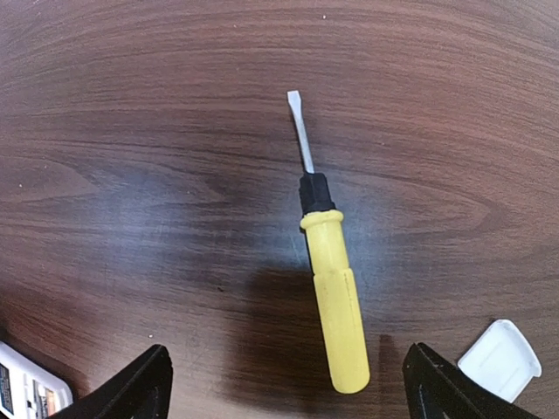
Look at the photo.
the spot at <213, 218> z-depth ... 15 centimetres
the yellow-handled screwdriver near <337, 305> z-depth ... 12 centimetres
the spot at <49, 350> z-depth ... 13 centimetres
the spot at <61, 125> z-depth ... 17 centimetres
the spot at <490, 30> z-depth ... 17 centimetres
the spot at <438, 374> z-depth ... 7 centimetres
